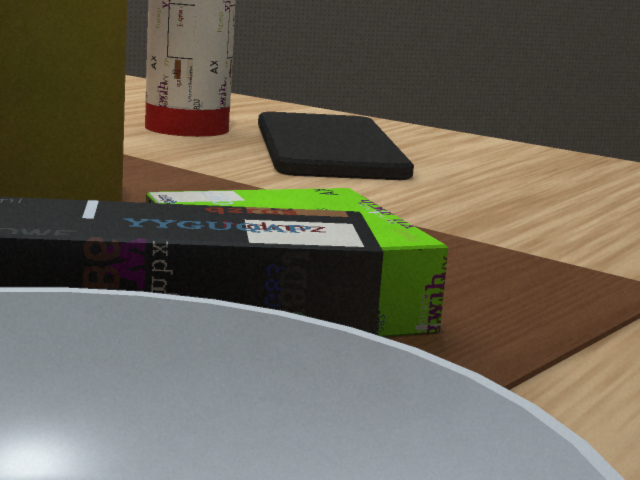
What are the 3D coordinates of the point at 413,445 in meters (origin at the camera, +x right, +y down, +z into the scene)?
(0.017, 0.038, 0.222)

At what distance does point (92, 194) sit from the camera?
448 mm

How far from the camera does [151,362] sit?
0.249m

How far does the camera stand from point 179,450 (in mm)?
238

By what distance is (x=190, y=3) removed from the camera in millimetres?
632

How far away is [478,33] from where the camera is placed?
11.446 feet

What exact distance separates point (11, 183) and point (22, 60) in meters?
0.045

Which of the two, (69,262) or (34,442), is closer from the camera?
(34,442)

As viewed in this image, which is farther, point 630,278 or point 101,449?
point 630,278

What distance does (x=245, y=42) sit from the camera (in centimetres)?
324.6

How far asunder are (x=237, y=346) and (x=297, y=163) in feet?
1.068

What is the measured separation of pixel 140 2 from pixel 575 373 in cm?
290.7

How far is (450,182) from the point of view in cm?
58.2

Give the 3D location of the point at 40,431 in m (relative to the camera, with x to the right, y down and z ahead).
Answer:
(-0.056, 0.039, 0.239)

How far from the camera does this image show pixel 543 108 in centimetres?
363.6

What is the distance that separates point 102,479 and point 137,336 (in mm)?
33

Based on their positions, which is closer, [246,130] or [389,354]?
[389,354]
